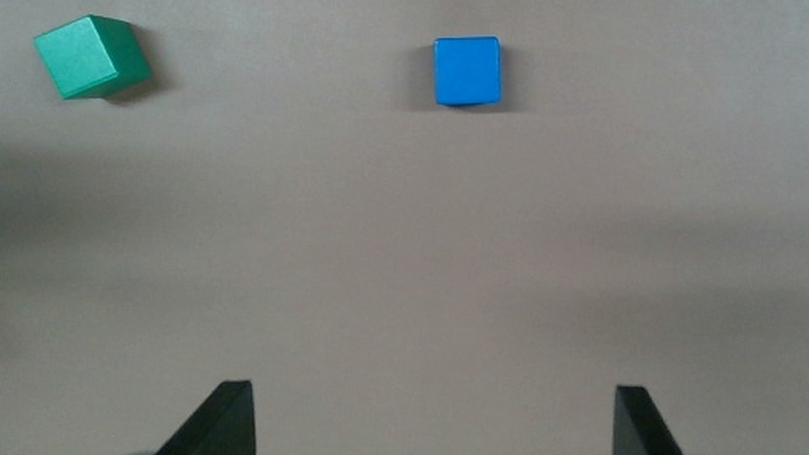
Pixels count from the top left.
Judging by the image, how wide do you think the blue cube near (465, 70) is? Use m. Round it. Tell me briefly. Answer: Roughly 0.05 metres.
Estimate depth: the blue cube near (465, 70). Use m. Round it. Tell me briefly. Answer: The depth is 0.47 metres.
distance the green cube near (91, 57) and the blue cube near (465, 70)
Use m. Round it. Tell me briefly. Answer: ~0.28 metres
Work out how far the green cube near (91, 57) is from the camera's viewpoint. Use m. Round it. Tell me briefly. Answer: Around 0.46 metres.
